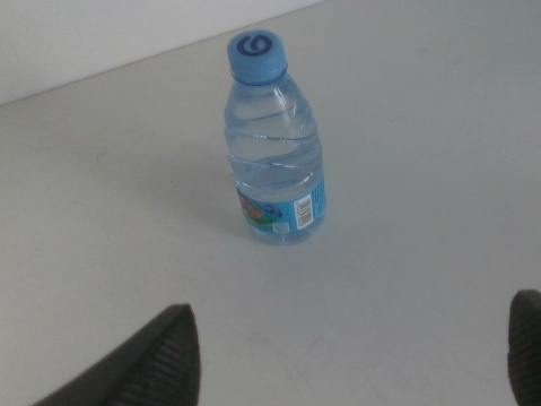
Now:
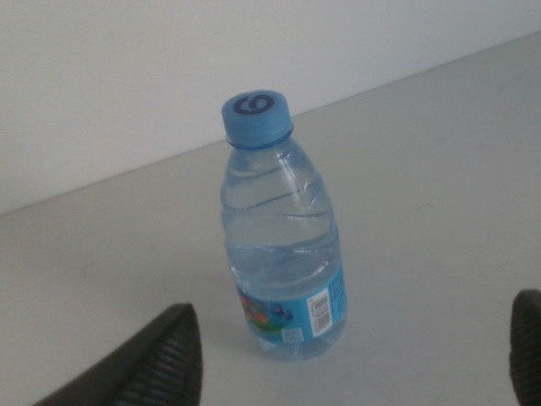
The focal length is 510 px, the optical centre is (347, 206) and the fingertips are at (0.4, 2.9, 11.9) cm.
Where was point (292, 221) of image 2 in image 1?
[284, 143]
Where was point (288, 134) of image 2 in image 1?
[283, 71]
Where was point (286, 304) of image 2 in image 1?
[276, 205]
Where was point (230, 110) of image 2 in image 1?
[235, 49]
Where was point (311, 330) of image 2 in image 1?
[296, 225]
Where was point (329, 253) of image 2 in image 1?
[313, 167]
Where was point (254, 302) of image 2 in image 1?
[251, 202]
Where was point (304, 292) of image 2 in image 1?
[291, 197]
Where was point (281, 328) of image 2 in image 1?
[272, 222]
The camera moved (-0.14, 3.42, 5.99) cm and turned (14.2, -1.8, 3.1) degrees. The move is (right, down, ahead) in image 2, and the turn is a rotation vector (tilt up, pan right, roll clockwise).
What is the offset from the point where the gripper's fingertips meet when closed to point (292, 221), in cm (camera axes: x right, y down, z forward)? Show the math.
In image 1: (284, 143)
Lens distortion: small
Without the rotation = (284, 143) rotated by (-14.2, 1.8, -3.1) degrees = (300, 273)
Shift in y = 273 - 221 = 52 px
Pixels from centre = 273 - 206 = 67 px
Depth = (focal length * move down - pixels from centre * move ahead) / shift = (510 * 3.42 - 67 * 5.99) / 52 = (1744.2 - 401.33) / 52 = 1342.87 / 52 = 25.8 cm
Right of the camera = (x - centre x) * depth / focal length = (292 - 347) * 25.8 / 510 = -2.8 cm
Down from the camera = (y - centre y) * depth / focal length = (221 - 206) * 25.8 / 510 = 0.8 cm
Offset = (right, down, depth) - fingertips = (-2.8, 0.8, 25.8) - (0.4, 2.9, 11.9) = (-3.2, -2.1, 13.9) cm
If I closed now, would that point be between the fingertips? no
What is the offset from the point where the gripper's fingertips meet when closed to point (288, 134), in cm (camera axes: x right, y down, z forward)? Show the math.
In image 1: (283, 71)
Lens distortion: small
Without the rotation = (283, 71) rotated by (-14.2, 1.8, -3.1) degrees = (298, 204)
Shift in y = 204 - 134 = 70 px
Pixels from centre = 204 - 206 = -2 px
Depth = (focal length * move down - pixels from centre * move ahead) / shift = (510 * 3.42 - (-2) * 5.99) / 70 = (1744.2 - (-11.98)) / 70 = 1756.18 / 70 = 25.1 cm
Right of the camera = (x - centre x) * depth / focal length = (288 - 347) * 25.1 / 510 = -2.9 cm
Down from the camera = (y - centre y) * depth / focal length = (134 - 206) * 25.1 / 510 = -3.5 cm
Offset = (right, down, depth) - fingertips = (-2.9, -3.5, 25.1) - (0.4, 2.9, 11.9) = (-3.3, -6.4, 13.2) cm
If I closed now, would that point be between the fingertips? no
